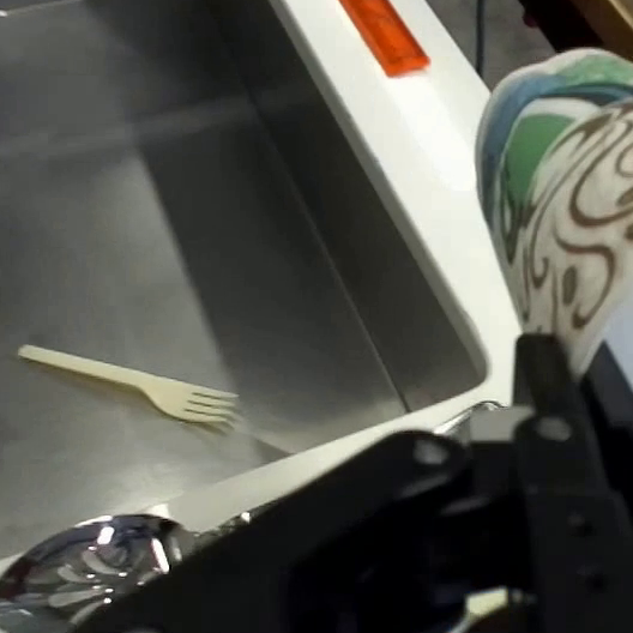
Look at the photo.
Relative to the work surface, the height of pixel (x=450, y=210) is 0.0 inches.
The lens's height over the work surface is 13.7 inches.
